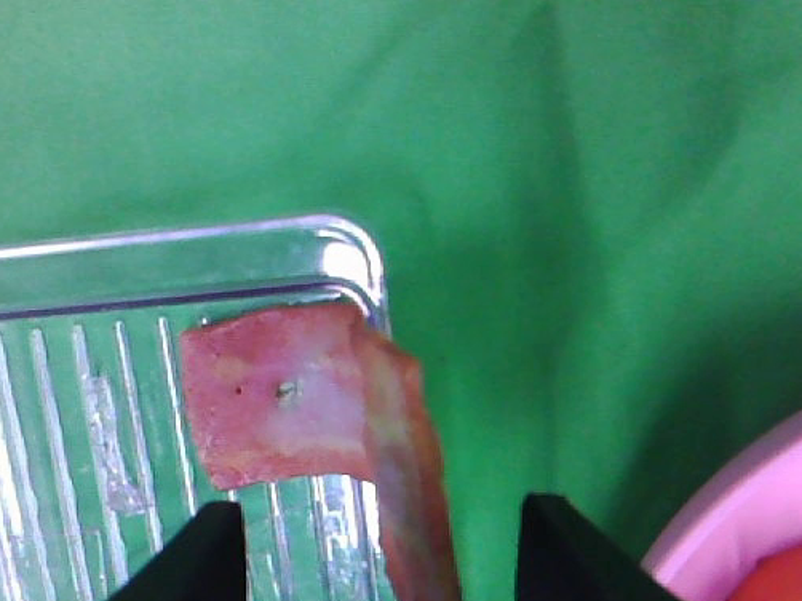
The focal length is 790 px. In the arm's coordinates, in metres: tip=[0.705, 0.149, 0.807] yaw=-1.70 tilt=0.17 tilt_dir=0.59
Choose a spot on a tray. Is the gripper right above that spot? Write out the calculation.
Tray: at (34, 470)
Spot straight below the gripper: (376, 554)
Offset right in the image ≈ -0.097 m
Offset up in the image ≈ -0.024 m, ignoring height (the point only appears above the landing spot because of the viewpoint)
Image right, in the arm's axes = (cos(yaw), sin(yaw)) = (cos(-1.70), sin(-1.70)) = (-0.129, -0.992)
Image up, in the arm's axes = (-sin(yaw), cos(yaw)) = (0.992, -0.129)
Move = offset right × image right + offset up × image up = -0.097 × (-0.129, -0.992) + (-0.024) × (0.992, -0.129) = (-0.011, 0.099) m
Goal = tip + move = (0.705, 0.149) + (-0.011, 0.099) = (0.694, 0.248) m
Length of the move = √((-0.011)² + 0.099²) = 0.100 m
Lined up (within 0.02 m)? 0.100 ≥ 0.02, so no
